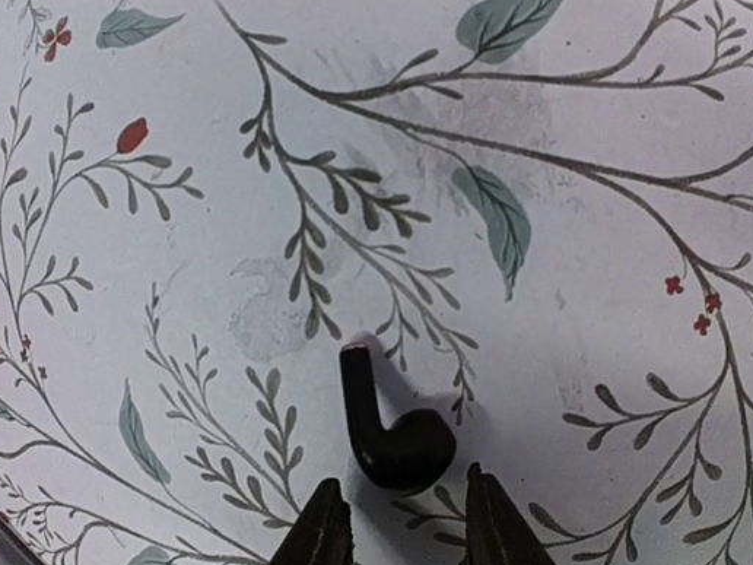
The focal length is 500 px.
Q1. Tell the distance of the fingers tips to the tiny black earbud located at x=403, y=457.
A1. 0.009m

